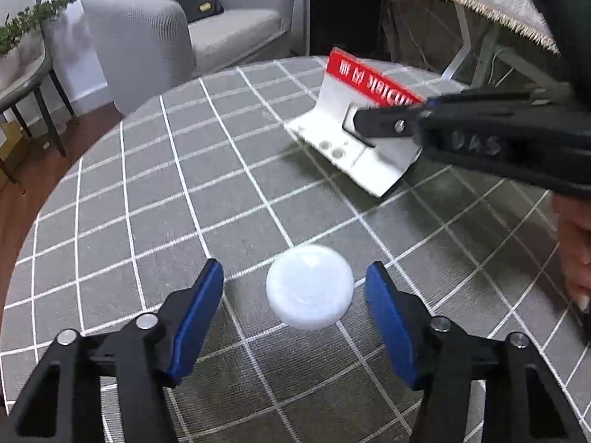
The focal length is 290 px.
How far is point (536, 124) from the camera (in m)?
0.056
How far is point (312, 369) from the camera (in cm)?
10.5
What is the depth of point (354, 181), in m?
0.174
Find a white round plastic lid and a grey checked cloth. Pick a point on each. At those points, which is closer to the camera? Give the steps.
White round plastic lid: at (309, 282), depth ≈ 12.3 cm
Grey checked cloth: at (204, 173), depth ≈ 18.1 cm
Depths: 12.3 < 18.1
Closer to the camera: white round plastic lid
